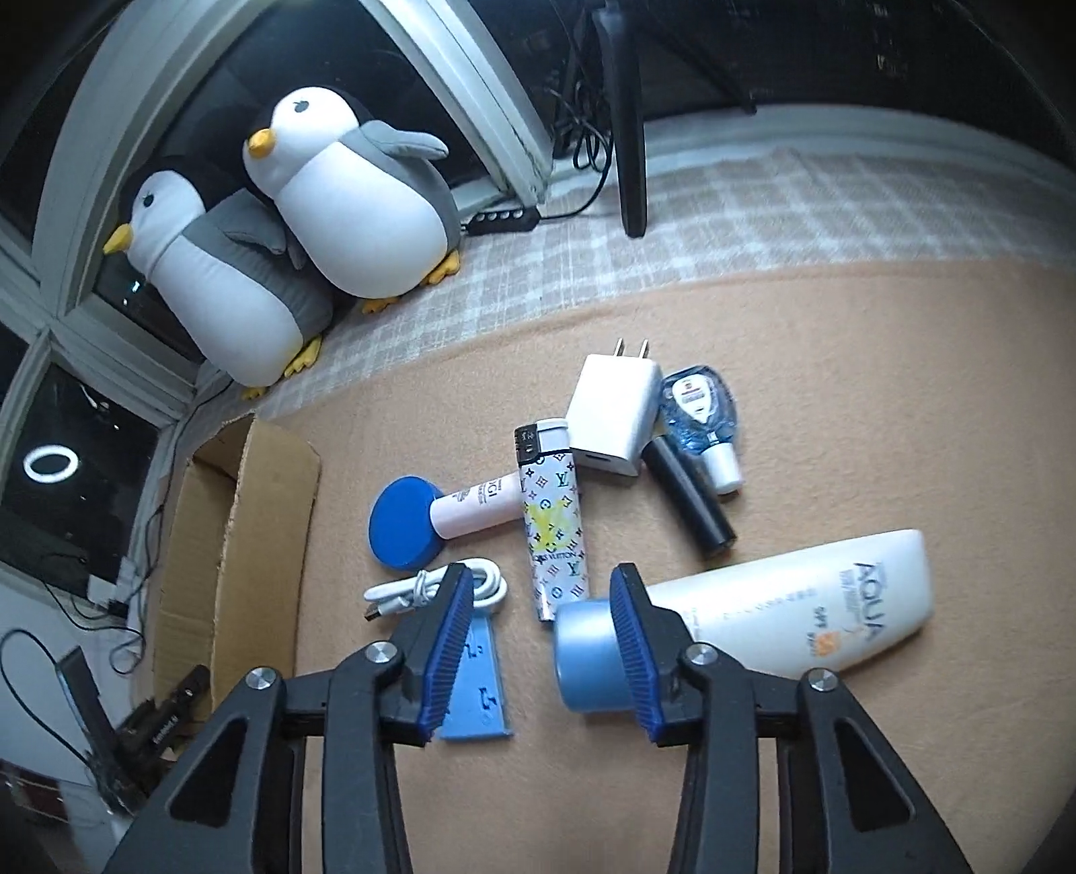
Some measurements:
A curtain drawn across the picture starting from the right side would cover which first, the white AQUA sunscreen bottle at (831, 605) or the white charger at (610, 417)? Answer in JSON.
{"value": "the white AQUA sunscreen bottle"}
Would a camera move just long enough to touch the white AQUA sunscreen bottle at (831, 605) be too short to touch the patterned lighter at (543, 450)? Answer in JSON.
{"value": "yes"}
Sorting the white charger at (610, 417) and the white AQUA sunscreen bottle at (831, 605) by pixel row counted from the top, largest first, which ends up first in the list: the white AQUA sunscreen bottle at (831, 605) or the white charger at (610, 417)? Answer in JSON.
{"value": "the white AQUA sunscreen bottle"}
If the robot visits the white AQUA sunscreen bottle at (831, 605) first and then the white charger at (610, 417), which way does it travel between them, left or right? Answer in JSON.
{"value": "left"}
Would the NumPy slice img[:, :img.shape[1] // 2] include the small blue bottle at (700, 420)? Answer in JSON.
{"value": "no"}
